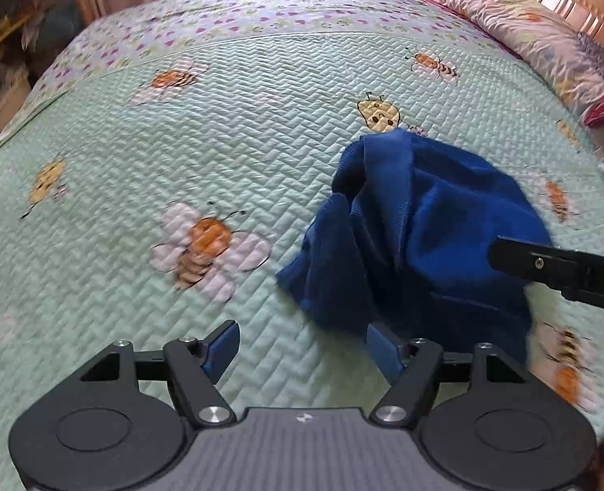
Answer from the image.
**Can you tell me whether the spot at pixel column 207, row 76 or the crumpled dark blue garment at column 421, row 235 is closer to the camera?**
the crumpled dark blue garment at column 421, row 235

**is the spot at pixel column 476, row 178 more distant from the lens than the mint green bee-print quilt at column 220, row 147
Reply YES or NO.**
NO

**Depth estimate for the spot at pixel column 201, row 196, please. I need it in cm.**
36.7 cm

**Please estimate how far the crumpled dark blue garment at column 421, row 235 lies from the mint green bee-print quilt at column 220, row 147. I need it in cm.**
30.5 cm

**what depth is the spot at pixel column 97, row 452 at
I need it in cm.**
3.9 cm

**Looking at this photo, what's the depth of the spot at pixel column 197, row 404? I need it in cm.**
6.4 cm

